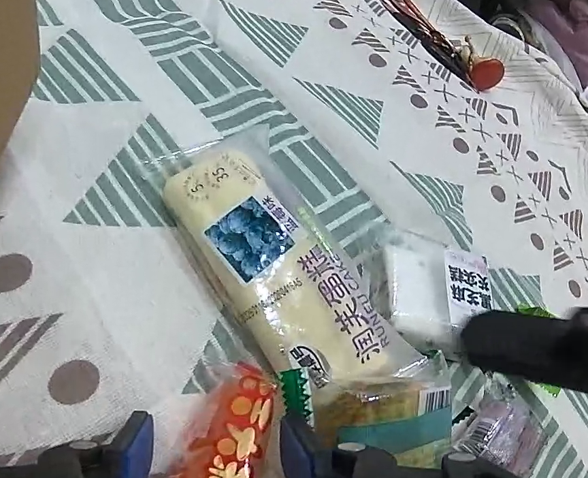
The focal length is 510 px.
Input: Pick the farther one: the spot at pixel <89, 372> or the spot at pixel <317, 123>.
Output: The spot at pixel <317, 123> is the farther one.
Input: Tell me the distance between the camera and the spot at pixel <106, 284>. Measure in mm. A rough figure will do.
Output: The spot at pixel <106, 284> sits about 172 millimeters away.
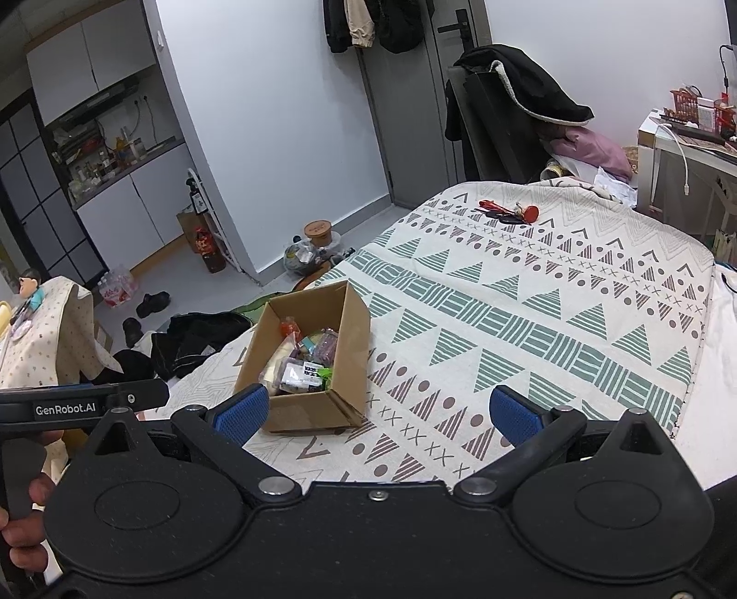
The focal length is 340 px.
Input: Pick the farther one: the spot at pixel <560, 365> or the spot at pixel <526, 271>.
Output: The spot at pixel <526, 271> is the farther one.
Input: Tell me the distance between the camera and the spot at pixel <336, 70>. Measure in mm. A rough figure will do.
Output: The spot at pixel <336, 70> sits about 1396 millimeters away.
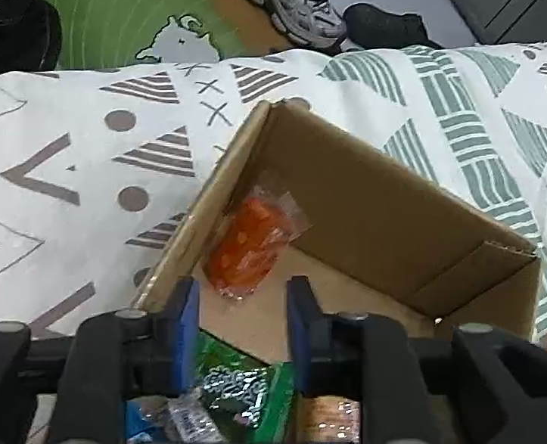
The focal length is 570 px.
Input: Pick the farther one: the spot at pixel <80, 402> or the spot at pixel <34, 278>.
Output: The spot at pixel <34, 278> is the farther one.
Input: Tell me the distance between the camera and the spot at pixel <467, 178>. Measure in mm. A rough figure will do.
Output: The spot at pixel <467, 178> sits about 407 millimeters away.
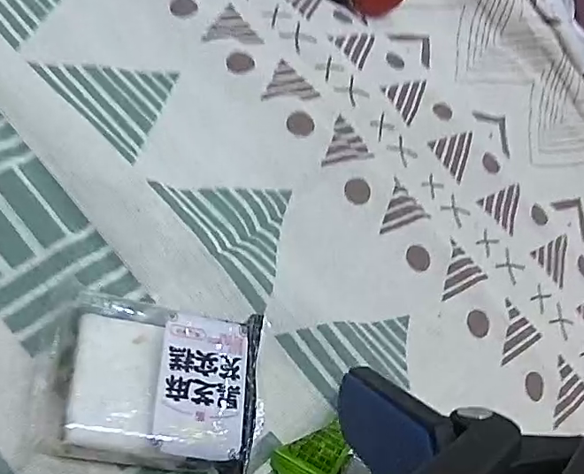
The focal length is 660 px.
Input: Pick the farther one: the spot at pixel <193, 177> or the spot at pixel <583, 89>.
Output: The spot at pixel <583, 89> is the farther one.
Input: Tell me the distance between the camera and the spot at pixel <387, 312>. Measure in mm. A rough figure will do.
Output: The spot at pixel <387, 312> sits about 298 millimeters away.
